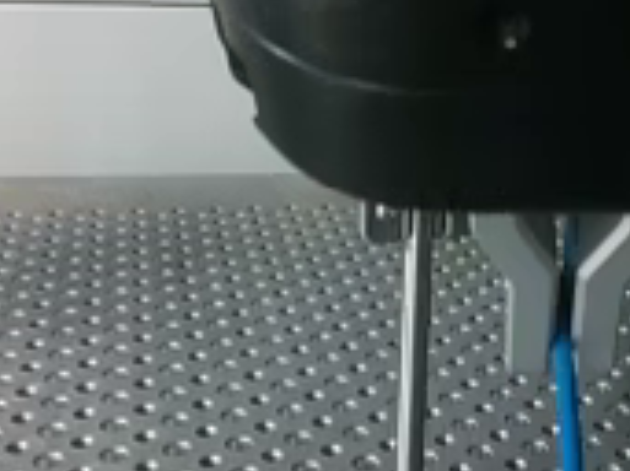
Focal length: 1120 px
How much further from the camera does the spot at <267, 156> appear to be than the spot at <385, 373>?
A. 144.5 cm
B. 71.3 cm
B.
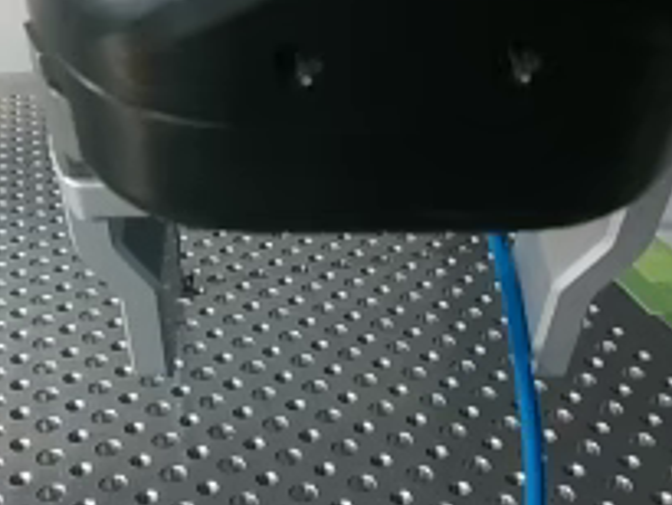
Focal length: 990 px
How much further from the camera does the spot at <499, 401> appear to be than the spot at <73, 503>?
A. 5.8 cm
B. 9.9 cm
A.
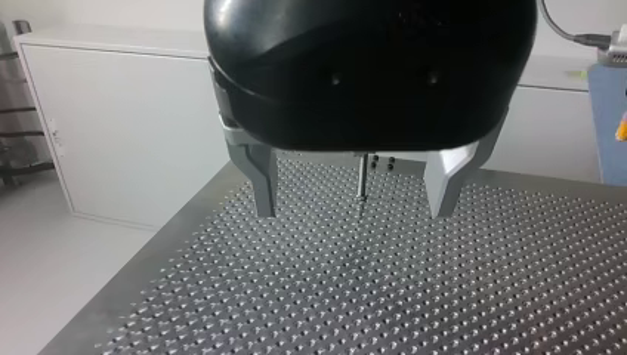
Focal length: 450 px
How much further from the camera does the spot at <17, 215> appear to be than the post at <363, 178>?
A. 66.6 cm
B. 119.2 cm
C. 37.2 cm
B.
